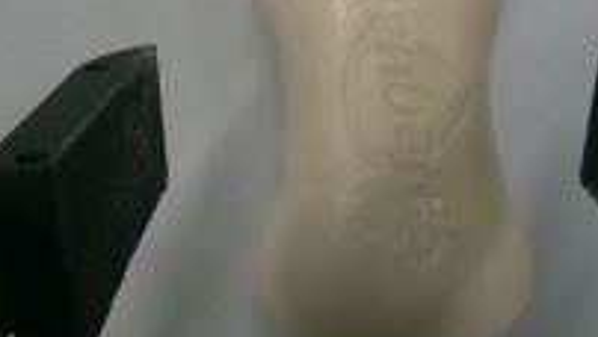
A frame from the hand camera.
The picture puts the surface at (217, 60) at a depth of 14.4 cm.
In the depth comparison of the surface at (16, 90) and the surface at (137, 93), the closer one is the surface at (137, 93).
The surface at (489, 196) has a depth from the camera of 11.2 cm.
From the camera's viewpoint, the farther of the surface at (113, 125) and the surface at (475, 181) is the surface at (475, 181).
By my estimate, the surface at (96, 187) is 8.5 cm from the camera.
